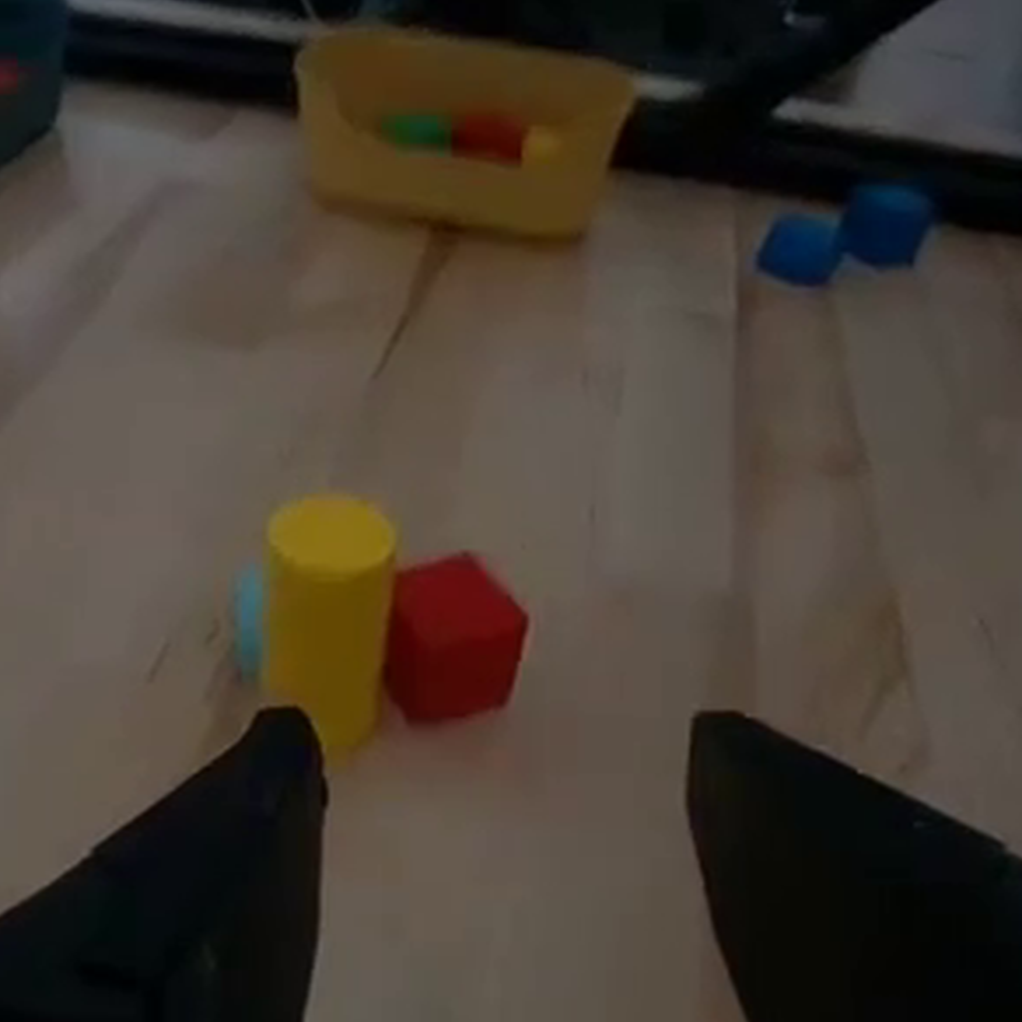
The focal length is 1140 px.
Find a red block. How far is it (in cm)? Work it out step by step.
Pixel: (456, 635)
Opposite edges: (458, 554), (458, 719)
Apparent size = 719 - 554 = 165 px
Real size ~ 4.2 cm
Depth = focal length * real size / apparent size = 1140 * 4.2 / 165 = 29.0 cm
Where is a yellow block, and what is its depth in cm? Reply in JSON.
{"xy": [334, 610], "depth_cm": 24.7}
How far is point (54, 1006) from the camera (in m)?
0.054
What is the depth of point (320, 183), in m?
0.529
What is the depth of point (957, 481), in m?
0.405
